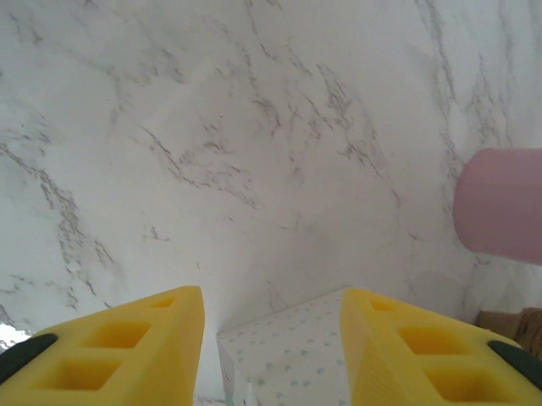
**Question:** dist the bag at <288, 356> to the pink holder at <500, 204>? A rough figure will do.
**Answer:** 23 cm.

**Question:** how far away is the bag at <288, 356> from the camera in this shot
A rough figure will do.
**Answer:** 17 cm.

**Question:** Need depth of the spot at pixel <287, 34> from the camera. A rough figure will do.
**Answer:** 21 cm.

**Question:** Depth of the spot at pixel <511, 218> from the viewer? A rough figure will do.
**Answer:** 27 cm.

